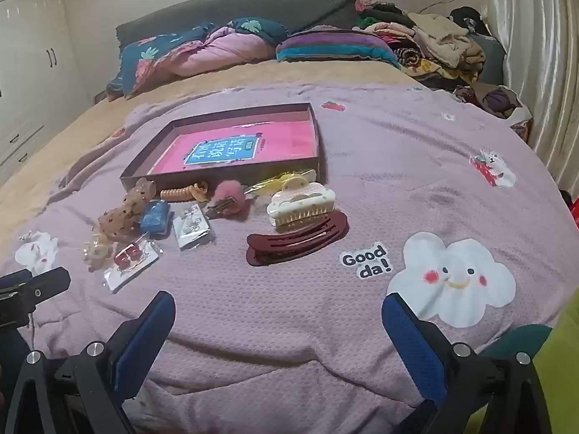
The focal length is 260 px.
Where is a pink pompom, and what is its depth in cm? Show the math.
Pixel: (228, 188)
Edge pixels: (212, 200), (244, 195)
Apparent span = √((244 − 212)² + (200 − 195)²) = 32 px
Real span ≈ 3.8 cm
Distance from the camera = focal length × real span ÷ apparent span = 260 × 3.8 ÷ 32 = 30.9 cm
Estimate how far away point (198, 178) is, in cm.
33.0
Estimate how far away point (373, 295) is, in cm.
20.8
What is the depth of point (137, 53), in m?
1.046
